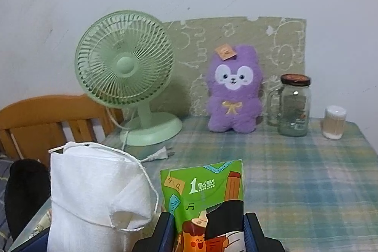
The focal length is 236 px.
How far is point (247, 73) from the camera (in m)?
0.531
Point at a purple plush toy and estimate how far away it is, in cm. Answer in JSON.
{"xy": [234, 92], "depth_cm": 53.3}
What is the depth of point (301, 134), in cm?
53.7
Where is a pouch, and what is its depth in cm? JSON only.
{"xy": [95, 203], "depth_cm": 10.0}
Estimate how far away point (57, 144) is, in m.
0.828
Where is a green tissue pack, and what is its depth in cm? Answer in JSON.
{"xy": [206, 222], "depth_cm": 11.8}
